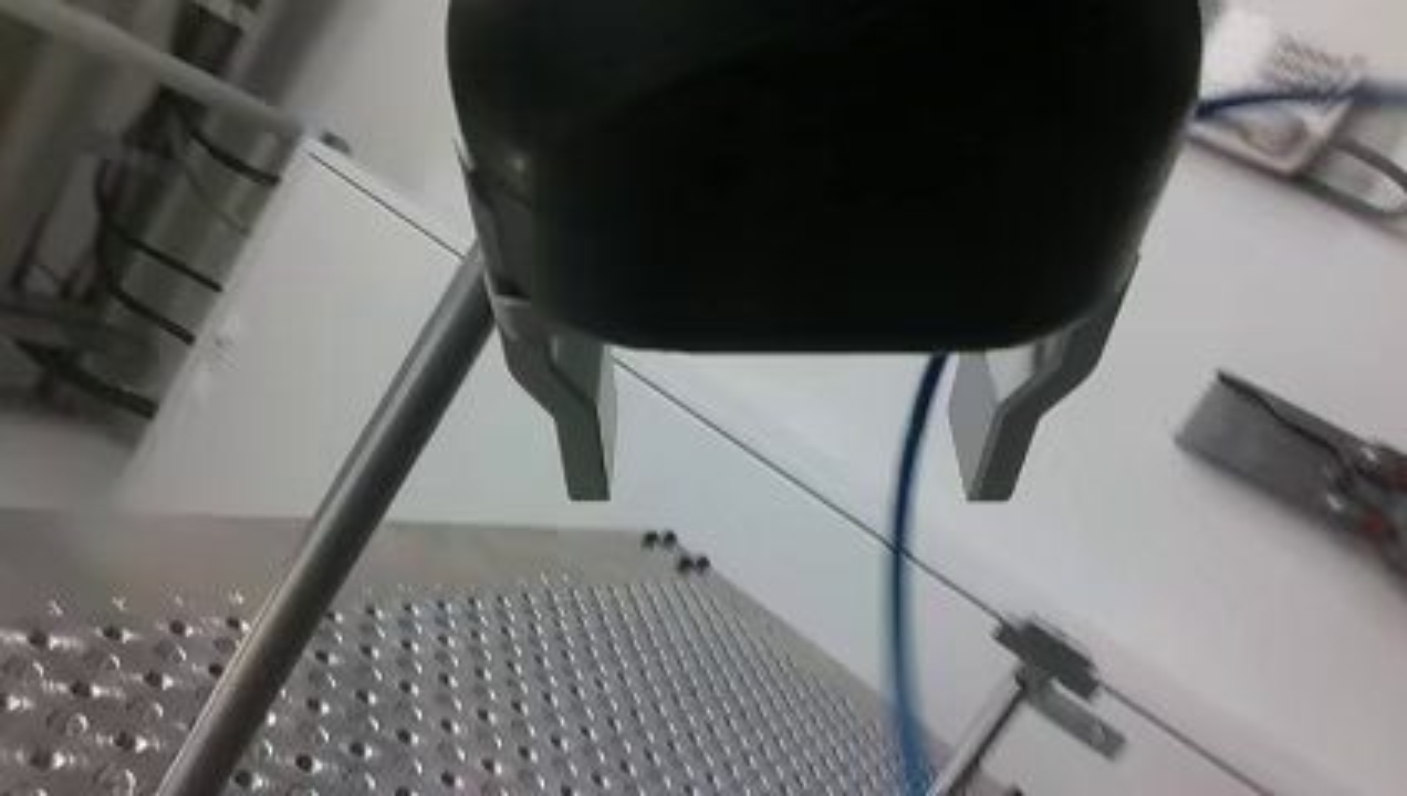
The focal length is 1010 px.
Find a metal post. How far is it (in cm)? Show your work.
Position in the image: (396, 432)
Edge pixels: (313, 517), (364, 547)
Size in the image = √((364 - 313)² + (547 - 517)²) = 59 px
True size ≈ 1.2 cm
Depth = focal length · true size / size in the image = 1010 · 1.2 / 59 = 20.5 cm
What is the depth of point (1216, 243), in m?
1.232
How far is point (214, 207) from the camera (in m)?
1.837
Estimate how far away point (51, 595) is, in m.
0.272
